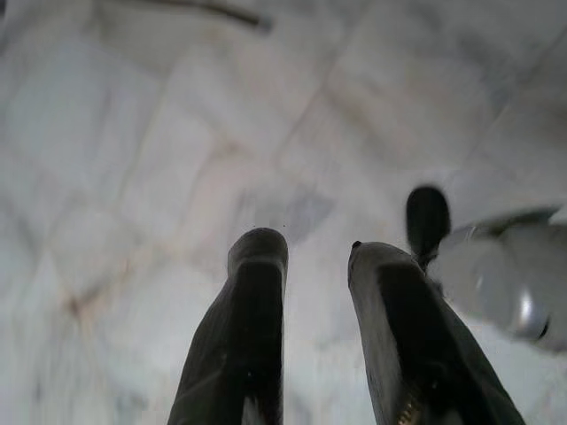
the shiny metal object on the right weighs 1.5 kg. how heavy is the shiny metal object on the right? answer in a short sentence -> it weighs 1.5 kg.
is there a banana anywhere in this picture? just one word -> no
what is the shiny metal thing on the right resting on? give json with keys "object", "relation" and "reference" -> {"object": "shiny metal thing", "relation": "on", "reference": "pale marble-like surface"}
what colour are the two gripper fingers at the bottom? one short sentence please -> the gripper fingers are black.
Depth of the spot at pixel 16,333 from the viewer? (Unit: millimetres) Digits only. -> 842
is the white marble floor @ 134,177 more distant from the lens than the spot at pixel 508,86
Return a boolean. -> true
